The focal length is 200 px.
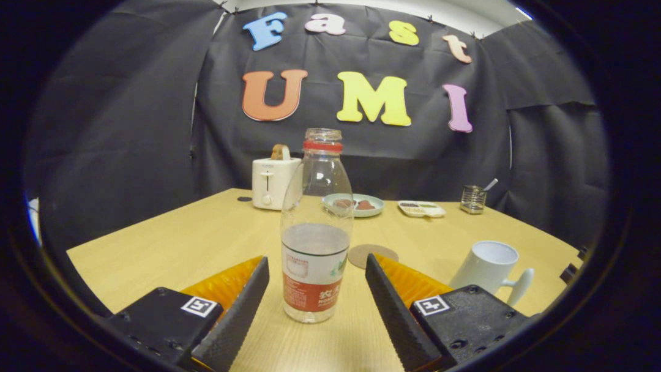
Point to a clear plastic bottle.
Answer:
(315, 229)

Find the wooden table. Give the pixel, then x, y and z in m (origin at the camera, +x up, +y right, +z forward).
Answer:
[175,247], at (-0.128, -0.268, 0.259)

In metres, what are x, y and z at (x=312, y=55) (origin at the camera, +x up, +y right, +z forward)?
(0.685, -0.069, 0.730)

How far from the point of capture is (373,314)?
0.589ft

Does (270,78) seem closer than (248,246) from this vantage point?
No

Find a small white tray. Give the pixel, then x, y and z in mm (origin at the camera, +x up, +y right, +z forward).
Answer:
(420, 208), at (-81, 276, 565)

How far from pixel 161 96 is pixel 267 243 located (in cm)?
80.3

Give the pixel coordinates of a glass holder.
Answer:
(472, 199)

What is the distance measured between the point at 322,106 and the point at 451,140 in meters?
0.614

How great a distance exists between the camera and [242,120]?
756 mm

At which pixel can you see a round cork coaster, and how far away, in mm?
(360, 256), 306 mm

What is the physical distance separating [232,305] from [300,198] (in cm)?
9.4

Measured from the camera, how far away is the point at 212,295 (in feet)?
0.263

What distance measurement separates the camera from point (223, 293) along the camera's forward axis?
85 millimetres

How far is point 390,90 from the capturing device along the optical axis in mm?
762

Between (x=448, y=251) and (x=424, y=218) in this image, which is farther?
(x=424, y=218)

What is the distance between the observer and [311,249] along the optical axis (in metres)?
0.141

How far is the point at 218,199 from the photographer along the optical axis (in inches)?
22.84

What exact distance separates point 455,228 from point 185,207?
0.753 m

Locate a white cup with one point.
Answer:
[491,267]

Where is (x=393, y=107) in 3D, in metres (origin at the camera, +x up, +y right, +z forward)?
(0.383, 0.277, 0.770)

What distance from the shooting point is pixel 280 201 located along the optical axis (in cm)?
53.2
